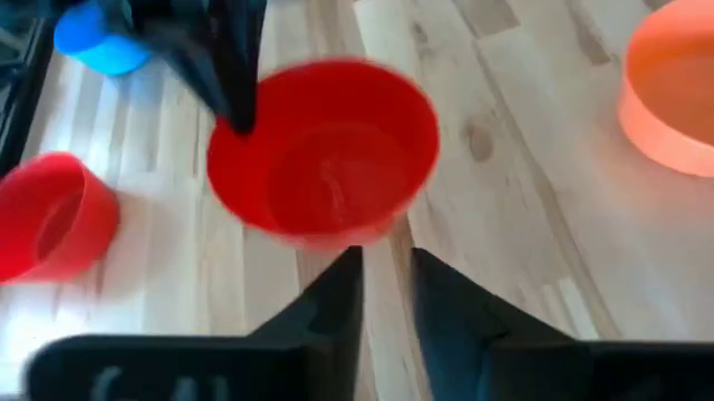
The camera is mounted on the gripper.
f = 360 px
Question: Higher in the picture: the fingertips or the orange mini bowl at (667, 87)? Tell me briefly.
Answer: The orange mini bowl at (667, 87) is higher in the picture.

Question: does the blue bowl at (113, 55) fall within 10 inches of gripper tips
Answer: nope

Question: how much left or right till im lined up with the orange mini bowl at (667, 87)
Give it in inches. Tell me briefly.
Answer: From here, 8.0 inches to the right.

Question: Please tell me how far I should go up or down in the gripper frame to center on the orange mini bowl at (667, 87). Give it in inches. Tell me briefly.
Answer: About 1.8 inches up.

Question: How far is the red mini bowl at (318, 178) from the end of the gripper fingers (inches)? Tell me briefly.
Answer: Around 4.7 inches to the red mini bowl at (318, 178).

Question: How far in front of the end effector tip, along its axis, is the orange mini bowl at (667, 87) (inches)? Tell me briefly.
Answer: That'd be 6.5 inches.

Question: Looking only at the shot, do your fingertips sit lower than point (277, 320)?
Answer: Nope.

